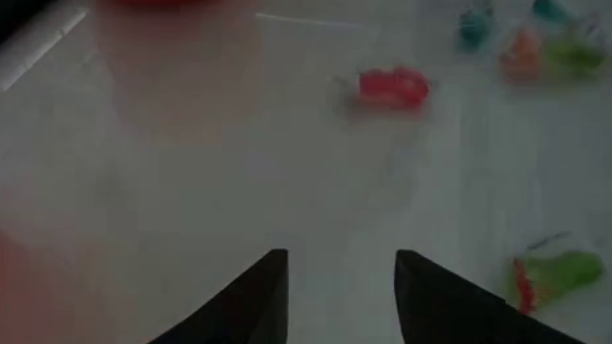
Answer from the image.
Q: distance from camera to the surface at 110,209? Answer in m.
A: It's 0.224 m away.
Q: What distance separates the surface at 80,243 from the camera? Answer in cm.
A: It's about 21.0 cm away.
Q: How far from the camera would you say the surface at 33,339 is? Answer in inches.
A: Maybe 7.0 in.
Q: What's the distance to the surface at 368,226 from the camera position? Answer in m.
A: About 0.216 m from the camera.
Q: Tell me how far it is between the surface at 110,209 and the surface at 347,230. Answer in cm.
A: Best guess: 12.5 cm.
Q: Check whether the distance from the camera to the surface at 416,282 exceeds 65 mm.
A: Yep.
